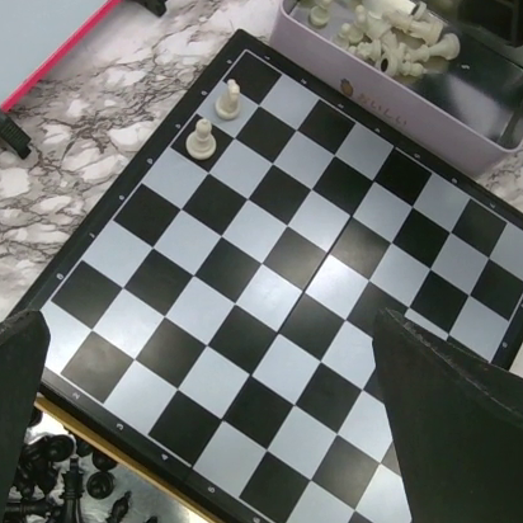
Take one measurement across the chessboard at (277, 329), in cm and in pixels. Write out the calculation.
Actual size ≈ 27.9 cm
Edge pixels: (174, 487), (404, 137)
Size in pixels = √((404 - 174)² + (487 - 137)²) = 419 px
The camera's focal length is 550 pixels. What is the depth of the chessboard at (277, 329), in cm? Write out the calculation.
Depth = focal length · actual size / size in pixels = 550 · 27.9 / 419 = 36.6 cm
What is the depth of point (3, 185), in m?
0.367
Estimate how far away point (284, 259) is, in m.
0.360
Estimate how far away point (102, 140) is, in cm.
38.3
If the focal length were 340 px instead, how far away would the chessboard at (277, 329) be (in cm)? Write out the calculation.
Depth = focal length · actual size / size in pixels = 340 · 27.9 / 419 = 22.6 cm
